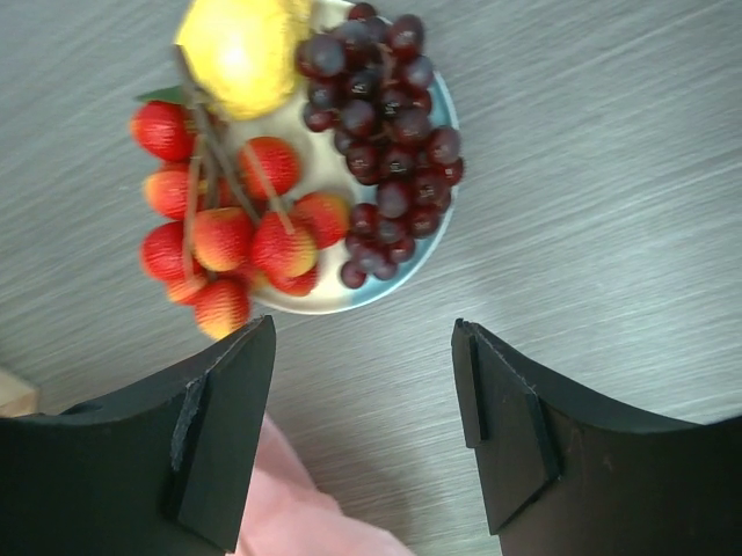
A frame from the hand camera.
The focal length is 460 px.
Is it the plate at 326,173 or the orange-brown fruit at 320,211 that's closer to the gripper fingers?
[1] the plate [2] the orange-brown fruit
Answer: 2
Give the along-axis distance from the fingertip plane to the yellow lemon-like fruit at 238,43.
[1] 24.8 cm [2] 16.3 cm
Answer: 2
Left or right: which way must the jaws travel to line up with the yellow lemon-like fruit at 238,43?
[1] right [2] left
Answer: 2
